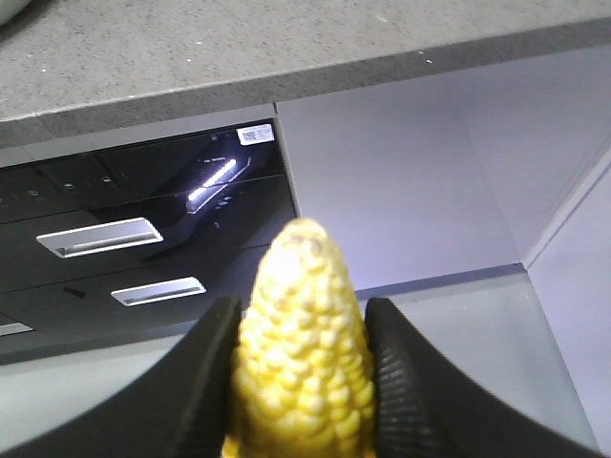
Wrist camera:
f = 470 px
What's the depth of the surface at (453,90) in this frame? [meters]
0.54 meters.
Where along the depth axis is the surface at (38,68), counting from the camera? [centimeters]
50 centimeters.
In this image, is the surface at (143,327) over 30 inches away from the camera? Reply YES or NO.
YES.
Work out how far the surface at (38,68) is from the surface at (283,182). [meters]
0.32 meters.
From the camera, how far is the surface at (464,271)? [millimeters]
1106 millimeters.
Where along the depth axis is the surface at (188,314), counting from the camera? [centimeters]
108 centimeters.
